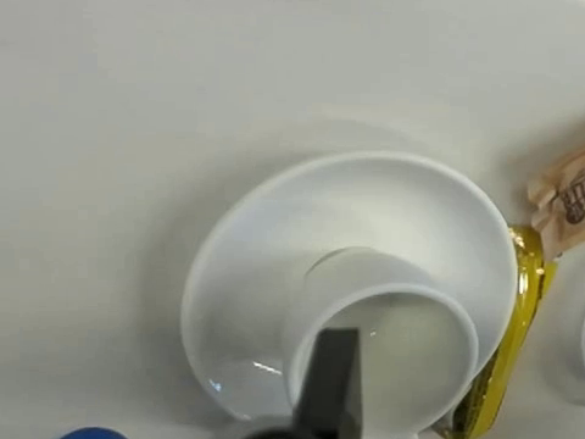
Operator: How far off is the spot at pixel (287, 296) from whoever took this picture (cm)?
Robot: 31.5cm
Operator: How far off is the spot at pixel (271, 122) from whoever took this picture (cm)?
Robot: 29.6cm
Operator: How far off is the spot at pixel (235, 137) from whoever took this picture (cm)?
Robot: 29.6cm
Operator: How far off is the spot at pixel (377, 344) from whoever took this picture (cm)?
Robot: 29.5cm
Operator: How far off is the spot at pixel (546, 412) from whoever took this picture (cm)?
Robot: 38.1cm
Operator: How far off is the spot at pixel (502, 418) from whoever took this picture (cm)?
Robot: 37.7cm
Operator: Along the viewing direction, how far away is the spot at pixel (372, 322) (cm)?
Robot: 29.1cm
